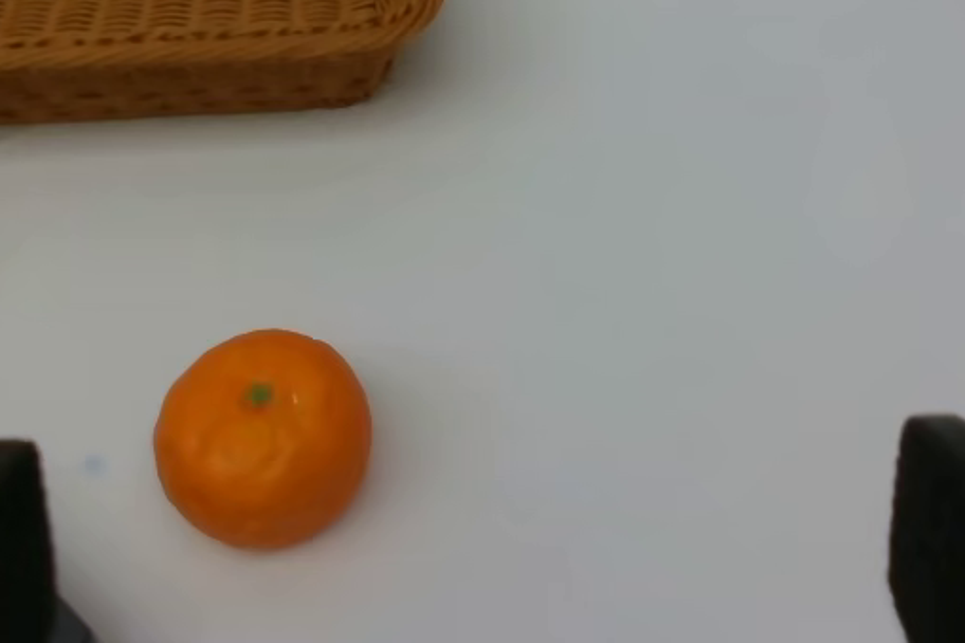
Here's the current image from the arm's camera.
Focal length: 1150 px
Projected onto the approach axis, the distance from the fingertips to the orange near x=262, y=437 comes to 21.4 centimetres.
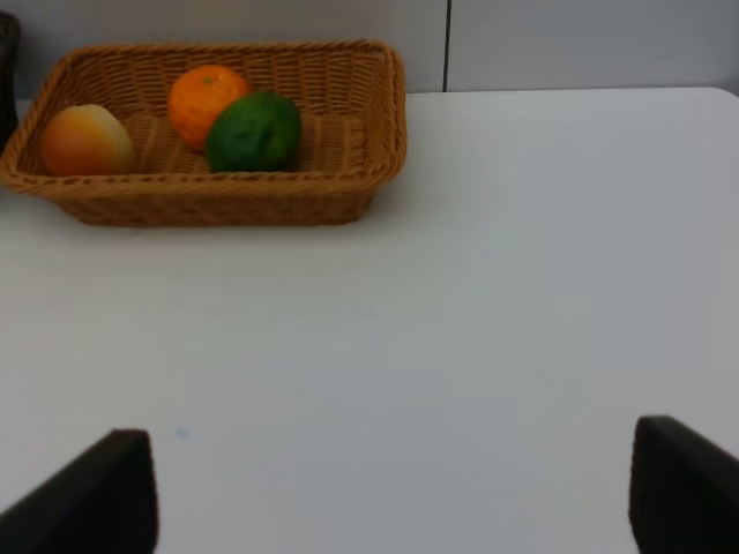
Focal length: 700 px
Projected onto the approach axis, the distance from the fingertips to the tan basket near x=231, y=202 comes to 40.4 centimetres.
